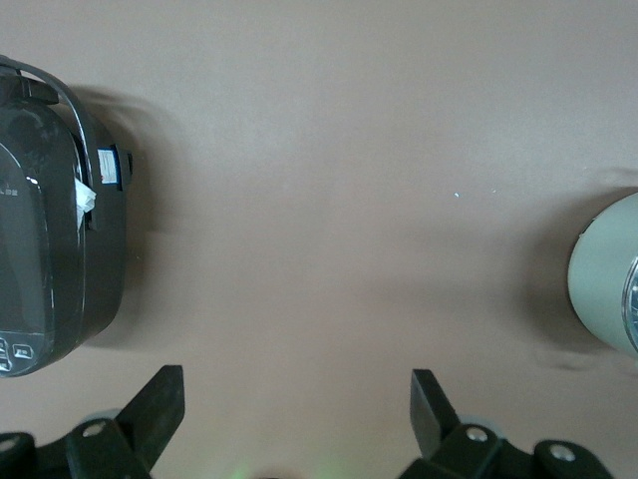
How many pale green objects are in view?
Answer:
There is one pale green object.
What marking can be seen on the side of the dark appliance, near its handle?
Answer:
There is a small white rectangular label with a dark blue edge.
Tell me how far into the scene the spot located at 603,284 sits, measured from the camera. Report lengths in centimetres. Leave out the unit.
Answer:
49.6
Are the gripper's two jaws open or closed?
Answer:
Open
